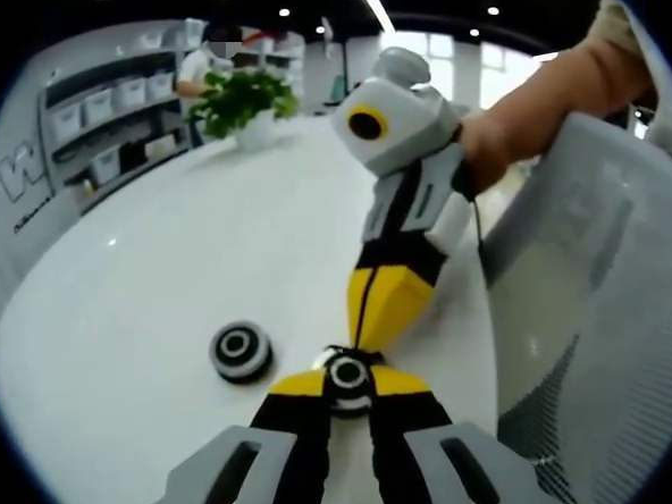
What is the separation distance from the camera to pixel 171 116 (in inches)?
76.00

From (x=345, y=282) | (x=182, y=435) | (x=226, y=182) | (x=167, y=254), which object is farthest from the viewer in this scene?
(x=226, y=182)

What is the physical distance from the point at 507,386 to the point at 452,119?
4.134 feet

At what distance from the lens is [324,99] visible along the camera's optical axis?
4.13 m

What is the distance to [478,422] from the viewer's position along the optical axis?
0.10 metres

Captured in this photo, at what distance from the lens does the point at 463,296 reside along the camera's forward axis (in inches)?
7.08

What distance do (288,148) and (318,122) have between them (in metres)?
0.64

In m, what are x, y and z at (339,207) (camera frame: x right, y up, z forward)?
(0.005, 0.060, 0.318)

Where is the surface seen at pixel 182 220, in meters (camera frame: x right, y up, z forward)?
(-0.250, 0.053, 0.335)

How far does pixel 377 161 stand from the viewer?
0.549 feet

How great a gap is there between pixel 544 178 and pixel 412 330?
7.59 inches

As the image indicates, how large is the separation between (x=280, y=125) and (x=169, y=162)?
2.105ft

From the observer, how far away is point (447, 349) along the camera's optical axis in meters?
0.14

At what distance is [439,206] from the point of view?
11.8 centimetres

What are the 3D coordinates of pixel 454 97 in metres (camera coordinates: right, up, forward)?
(2.272, 3.049, 3.600)

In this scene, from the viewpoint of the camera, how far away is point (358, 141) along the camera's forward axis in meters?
0.16

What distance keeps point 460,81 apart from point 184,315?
5.29m

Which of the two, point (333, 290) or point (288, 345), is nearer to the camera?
point (288, 345)

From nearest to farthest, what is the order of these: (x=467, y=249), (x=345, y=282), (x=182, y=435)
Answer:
1. (x=182, y=435)
2. (x=345, y=282)
3. (x=467, y=249)

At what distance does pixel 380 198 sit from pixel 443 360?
0.409ft

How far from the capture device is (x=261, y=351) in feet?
0.45

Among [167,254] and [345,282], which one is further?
[167,254]

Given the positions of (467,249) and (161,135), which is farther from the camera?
(161,135)
